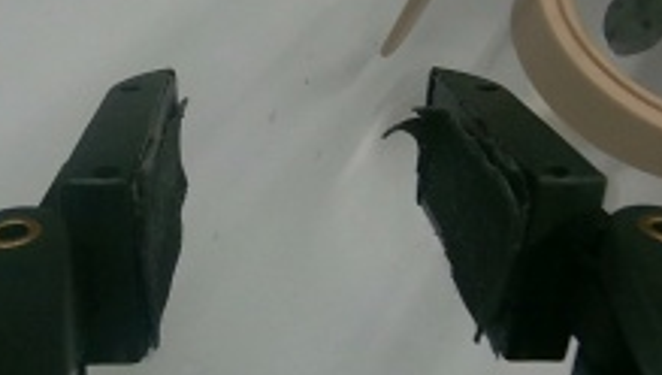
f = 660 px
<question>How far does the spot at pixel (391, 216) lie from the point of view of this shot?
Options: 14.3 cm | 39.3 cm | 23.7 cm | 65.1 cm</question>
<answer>23.7 cm</answer>
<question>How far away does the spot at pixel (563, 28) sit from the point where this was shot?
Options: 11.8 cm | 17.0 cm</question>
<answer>17.0 cm</answer>
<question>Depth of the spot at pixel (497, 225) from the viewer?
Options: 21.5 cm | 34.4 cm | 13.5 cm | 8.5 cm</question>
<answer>8.5 cm</answer>
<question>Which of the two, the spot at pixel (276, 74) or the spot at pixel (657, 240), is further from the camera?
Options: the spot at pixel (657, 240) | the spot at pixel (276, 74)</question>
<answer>the spot at pixel (276, 74)</answer>
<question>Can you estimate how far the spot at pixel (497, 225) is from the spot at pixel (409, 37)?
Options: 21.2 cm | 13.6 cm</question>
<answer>21.2 cm</answer>
